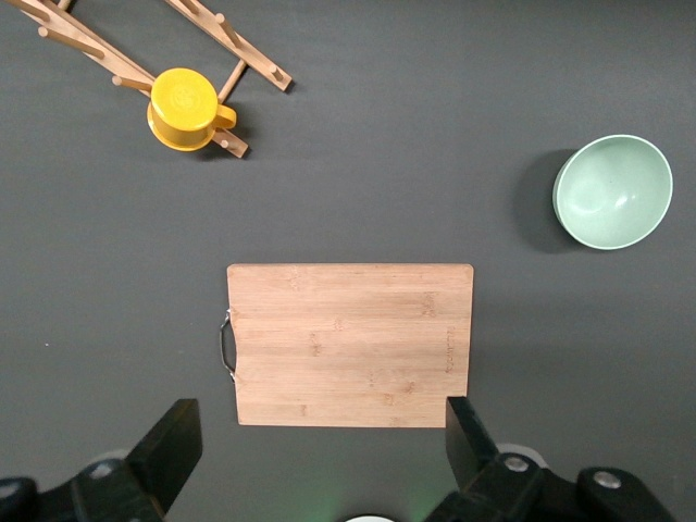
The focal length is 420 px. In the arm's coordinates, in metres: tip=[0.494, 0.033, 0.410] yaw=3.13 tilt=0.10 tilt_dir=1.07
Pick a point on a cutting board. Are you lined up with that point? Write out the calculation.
Cutting board: at (346, 345)
Going straight down, the gripper lands at: (357, 259)
Gap right in the picture ~ -0.018 m
Gap up in the picture ~ -0.119 m
Picture right, in the arm's axes = (cos(yaw), sin(yaw)) = (cos(3.13), sin(3.13)) = (-1.000, 0.012)
Picture up, in the arm's axes = (-sin(yaw), cos(yaw)) = (-0.012, -1.000)
Move = gap right * picture right + gap up * picture up = -0.018 * (-1.000, 0.012) + (-0.119) * (-0.012, -1.000) = (0.019, 0.119) m
New position = tip + move = (0.494, 0.033) + (0.019, 0.119) = (0.513, 0.152) m
Length of the move = sqrt(0.019**2 + 0.119**2) = 0.121 m
Lined up (within 0.02 m)? 0.121 >= 0.02, so no
